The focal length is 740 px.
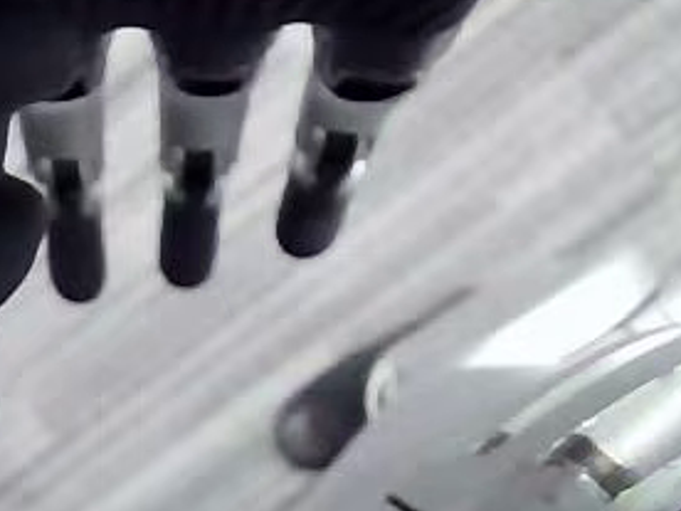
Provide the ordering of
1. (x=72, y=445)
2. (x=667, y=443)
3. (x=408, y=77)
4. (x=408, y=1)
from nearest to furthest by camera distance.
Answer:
(x=408, y=1), (x=408, y=77), (x=667, y=443), (x=72, y=445)

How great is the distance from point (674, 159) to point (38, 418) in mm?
488

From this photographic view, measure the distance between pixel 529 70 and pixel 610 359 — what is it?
0.416 m

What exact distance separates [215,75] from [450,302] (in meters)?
0.448

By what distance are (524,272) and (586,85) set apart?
0.131 meters

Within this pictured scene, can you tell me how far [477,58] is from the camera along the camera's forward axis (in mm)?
591

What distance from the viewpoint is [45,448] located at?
21.74 inches

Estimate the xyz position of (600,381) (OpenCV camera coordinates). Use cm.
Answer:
(6.2, 3.2, 19.8)

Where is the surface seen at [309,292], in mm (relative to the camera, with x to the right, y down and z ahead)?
(-23, 28, 567)

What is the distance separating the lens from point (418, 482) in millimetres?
194

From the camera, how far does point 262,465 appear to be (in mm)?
545

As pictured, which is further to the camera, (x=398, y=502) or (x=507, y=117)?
(x=507, y=117)

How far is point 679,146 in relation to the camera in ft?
1.879

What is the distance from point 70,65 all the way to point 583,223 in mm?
528

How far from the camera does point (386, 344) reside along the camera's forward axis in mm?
558

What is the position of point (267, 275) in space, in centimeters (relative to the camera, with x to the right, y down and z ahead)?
(-5.4, 1.4, 57.0)

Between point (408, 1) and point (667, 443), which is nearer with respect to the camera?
point (408, 1)

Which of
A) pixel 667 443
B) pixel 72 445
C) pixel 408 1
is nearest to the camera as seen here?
pixel 408 1

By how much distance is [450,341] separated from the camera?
0.557m

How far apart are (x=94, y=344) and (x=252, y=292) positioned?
0.437 ft

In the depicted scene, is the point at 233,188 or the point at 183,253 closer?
the point at 183,253

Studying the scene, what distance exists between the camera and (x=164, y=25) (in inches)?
3.97

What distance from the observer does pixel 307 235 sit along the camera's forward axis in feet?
0.679
